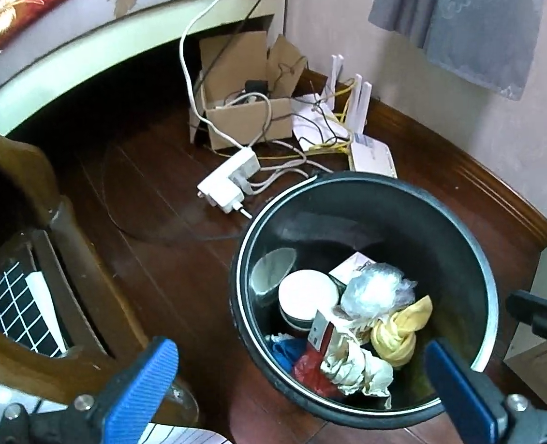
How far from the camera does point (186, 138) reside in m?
0.736

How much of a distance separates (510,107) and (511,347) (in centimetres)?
49.1

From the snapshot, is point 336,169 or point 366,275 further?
point 336,169

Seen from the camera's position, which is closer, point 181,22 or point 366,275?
point 366,275

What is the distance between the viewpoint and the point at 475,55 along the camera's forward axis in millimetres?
317

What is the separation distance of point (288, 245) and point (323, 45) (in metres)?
0.681

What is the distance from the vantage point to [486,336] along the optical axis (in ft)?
0.611

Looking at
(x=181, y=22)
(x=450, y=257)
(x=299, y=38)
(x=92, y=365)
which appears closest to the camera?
(x=92, y=365)

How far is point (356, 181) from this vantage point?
29.4cm

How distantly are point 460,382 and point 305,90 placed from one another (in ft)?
2.980

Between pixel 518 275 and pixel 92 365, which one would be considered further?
pixel 518 275

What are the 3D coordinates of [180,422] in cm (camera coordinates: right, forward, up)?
(-8.7, 20.7, -17.3)

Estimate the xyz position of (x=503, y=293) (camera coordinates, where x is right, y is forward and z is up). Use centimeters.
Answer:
(46.6, 45.4, -13.4)

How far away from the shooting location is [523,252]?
0.508 m

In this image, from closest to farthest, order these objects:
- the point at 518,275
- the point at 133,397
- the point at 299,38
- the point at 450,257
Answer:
the point at 133,397, the point at 450,257, the point at 518,275, the point at 299,38

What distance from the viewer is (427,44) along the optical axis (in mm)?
386

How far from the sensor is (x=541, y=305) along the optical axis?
0.308ft

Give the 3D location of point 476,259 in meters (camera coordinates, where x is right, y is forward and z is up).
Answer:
(0.195, 0.236, -0.031)

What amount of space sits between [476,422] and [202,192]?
21.65 inches

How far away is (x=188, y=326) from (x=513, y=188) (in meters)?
0.761

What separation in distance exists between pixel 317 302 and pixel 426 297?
131 millimetres

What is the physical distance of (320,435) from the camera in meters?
0.337

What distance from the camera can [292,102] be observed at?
762 millimetres
